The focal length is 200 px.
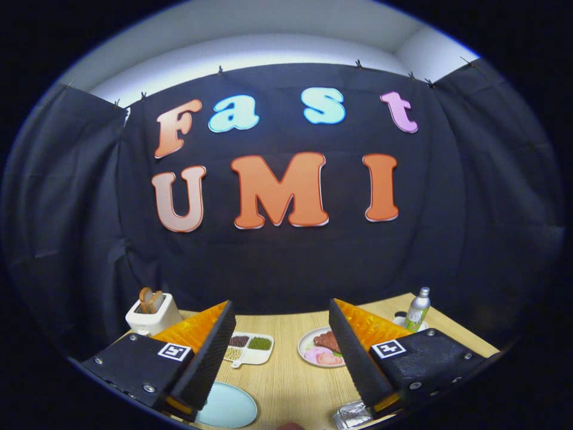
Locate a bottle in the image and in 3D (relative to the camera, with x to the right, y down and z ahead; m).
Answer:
(418, 308), at (0.370, 0.290, 0.388)

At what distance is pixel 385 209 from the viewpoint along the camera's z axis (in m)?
0.657

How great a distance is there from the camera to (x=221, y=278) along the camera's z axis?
2.404 ft

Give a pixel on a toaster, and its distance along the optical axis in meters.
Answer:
(153, 313), 0.388 meters

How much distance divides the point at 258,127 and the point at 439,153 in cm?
75.8

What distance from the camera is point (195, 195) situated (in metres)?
0.688

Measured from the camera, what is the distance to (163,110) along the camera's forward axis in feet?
2.120

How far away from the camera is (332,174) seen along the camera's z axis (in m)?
0.648

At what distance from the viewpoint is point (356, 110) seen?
0.607 meters

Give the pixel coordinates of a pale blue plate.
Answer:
(225, 406)

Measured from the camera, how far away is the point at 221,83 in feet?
2.032

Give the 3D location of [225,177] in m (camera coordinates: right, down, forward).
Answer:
(-0.217, -0.156, 0.669)

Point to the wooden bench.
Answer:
(289, 382)

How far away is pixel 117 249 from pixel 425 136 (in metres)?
1.511

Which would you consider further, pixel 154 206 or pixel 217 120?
pixel 154 206

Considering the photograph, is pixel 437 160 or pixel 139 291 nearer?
pixel 437 160

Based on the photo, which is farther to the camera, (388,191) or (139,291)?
(139,291)

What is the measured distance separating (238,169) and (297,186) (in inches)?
8.64

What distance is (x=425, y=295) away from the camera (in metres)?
0.391

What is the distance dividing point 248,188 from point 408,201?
604 millimetres

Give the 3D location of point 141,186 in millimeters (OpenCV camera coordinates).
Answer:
(-661, -161, 706)
